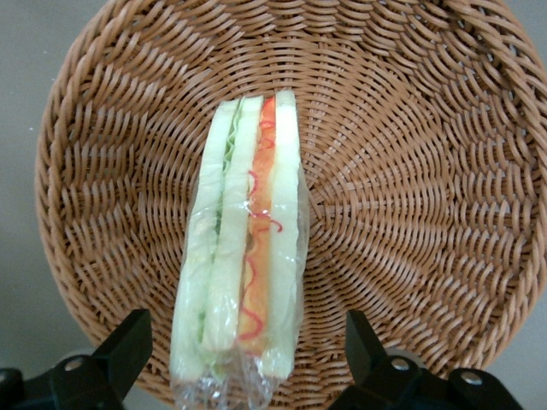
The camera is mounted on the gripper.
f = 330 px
In camera coordinates, point (x=93, y=124) has a depth of 192 mm.
Out of the sandwich located at (x=243, y=248) and point (x=11, y=181), closest to the camera is the sandwich located at (x=243, y=248).
Along the camera's viewing axis, point (x=274, y=244) is 144 mm out.
In this image, the depth of point (x=408, y=196) is roughly 215 mm.
Point (x=238, y=229) is at a depth of 146 mm.
From the viewpoint of this photo, point (x=521, y=266) is 186 mm away.
Point (x=277, y=349) lies at roughly 125 mm from the camera.
